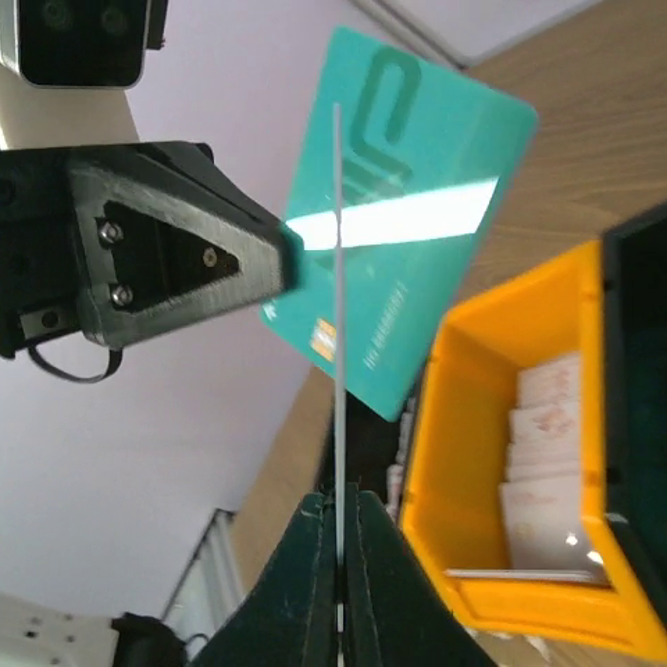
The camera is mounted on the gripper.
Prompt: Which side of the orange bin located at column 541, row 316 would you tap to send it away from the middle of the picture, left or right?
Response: left

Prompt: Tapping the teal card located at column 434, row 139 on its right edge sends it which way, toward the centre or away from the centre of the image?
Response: toward the centre

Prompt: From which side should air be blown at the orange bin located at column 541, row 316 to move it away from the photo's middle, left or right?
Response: left

